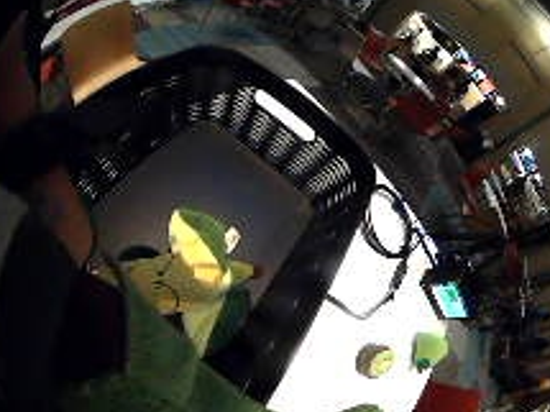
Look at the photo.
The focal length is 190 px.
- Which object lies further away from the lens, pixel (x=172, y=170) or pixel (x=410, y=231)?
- pixel (x=410, y=231)
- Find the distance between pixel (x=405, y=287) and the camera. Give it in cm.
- about 32.9 centimetres
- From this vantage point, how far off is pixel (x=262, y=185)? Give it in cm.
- about 31.0 centimetres
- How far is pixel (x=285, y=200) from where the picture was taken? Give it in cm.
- about 31.3 centimetres
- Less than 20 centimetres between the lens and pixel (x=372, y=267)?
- nope
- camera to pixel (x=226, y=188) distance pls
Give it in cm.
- about 28.8 centimetres
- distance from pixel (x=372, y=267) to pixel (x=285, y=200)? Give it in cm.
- about 20.6 centimetres
